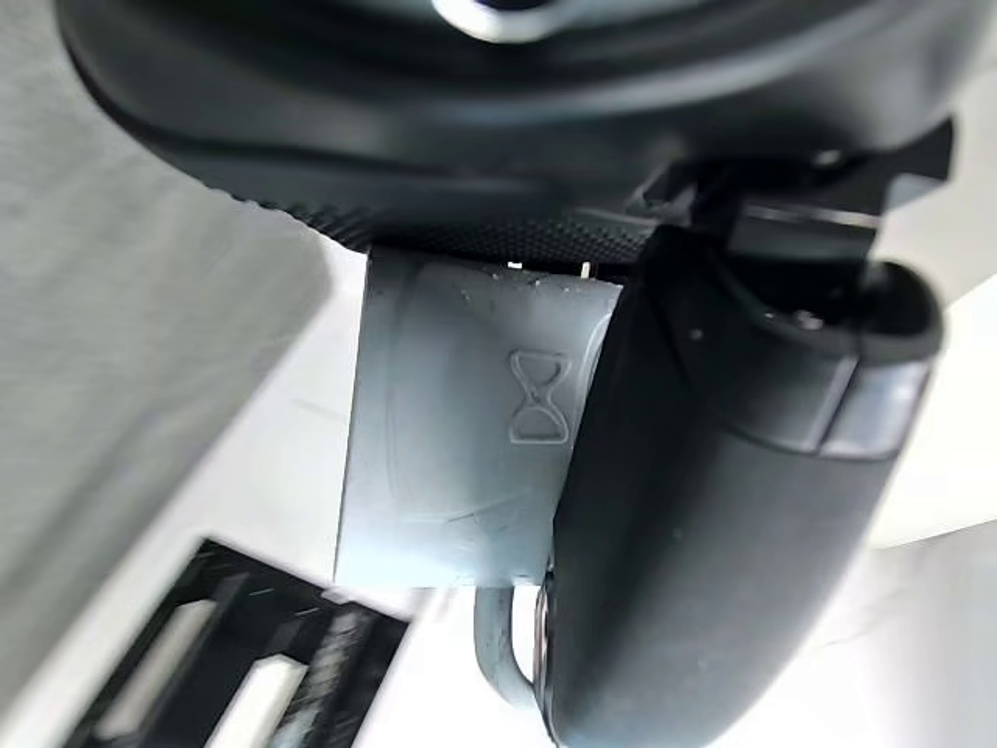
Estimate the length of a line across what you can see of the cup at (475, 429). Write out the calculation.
Physical span ≈ 5.9 cm
Opposite edges: (458, 583), (495, 265)
Apparent span = √((495 - 458)² + (583 - 265)²) = 320 px
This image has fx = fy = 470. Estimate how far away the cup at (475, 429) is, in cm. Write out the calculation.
Distance from the camera = focal length · physical span / apparent span = 470 · 5.9 / 320 = 8.7 cm
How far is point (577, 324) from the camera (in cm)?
8.6
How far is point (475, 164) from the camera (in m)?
0.050
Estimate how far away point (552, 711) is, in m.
0.081
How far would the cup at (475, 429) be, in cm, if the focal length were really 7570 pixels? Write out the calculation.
Distance from the camera = focal length · physical span / apparent span = 7570 · 5.9 / 320 = 139.6 cm
